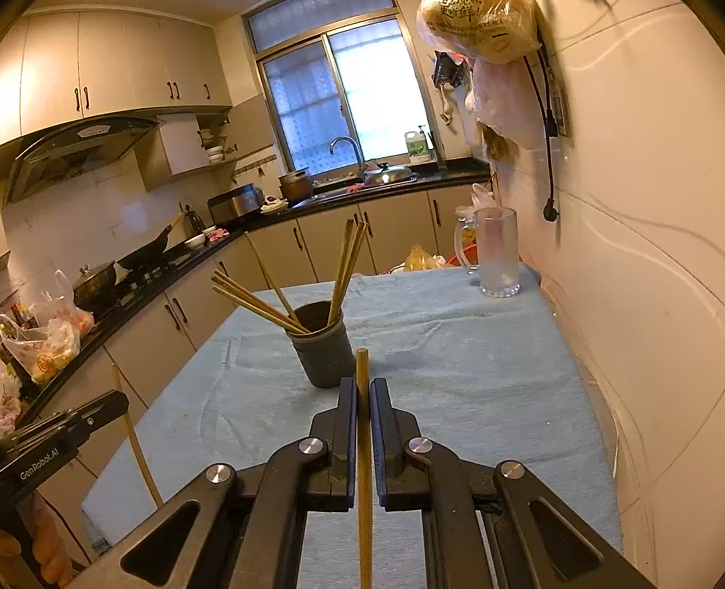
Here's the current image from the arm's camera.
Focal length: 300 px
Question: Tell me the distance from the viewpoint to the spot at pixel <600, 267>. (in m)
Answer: 0.416 m

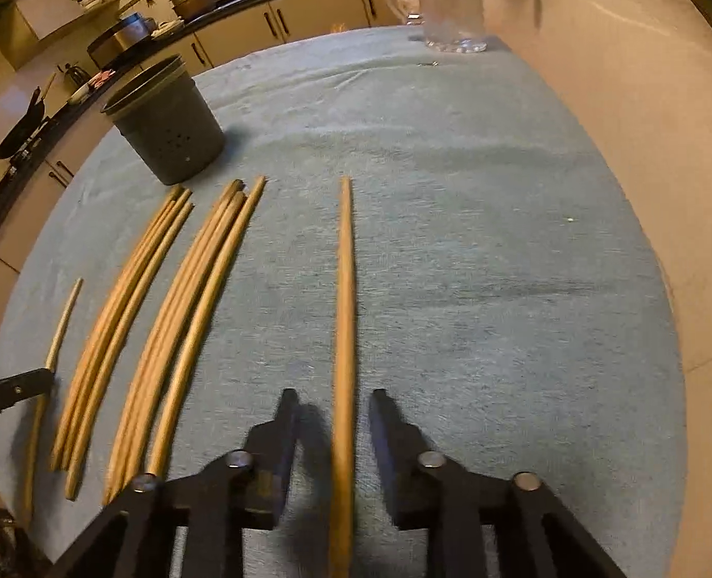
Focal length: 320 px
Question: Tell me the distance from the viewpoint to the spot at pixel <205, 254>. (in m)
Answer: 0.179 m

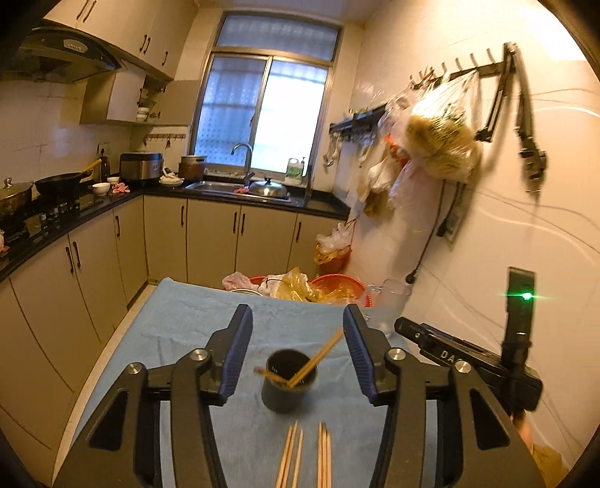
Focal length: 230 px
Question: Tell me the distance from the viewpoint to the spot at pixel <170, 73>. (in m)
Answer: 1.279 m

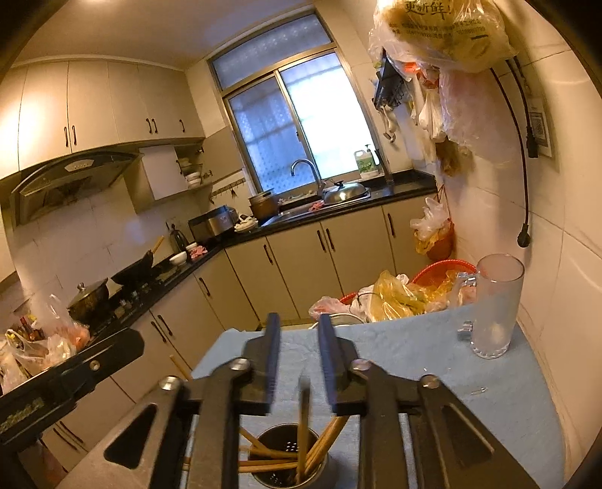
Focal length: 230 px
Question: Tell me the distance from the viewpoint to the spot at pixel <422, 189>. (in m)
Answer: 1.079 m

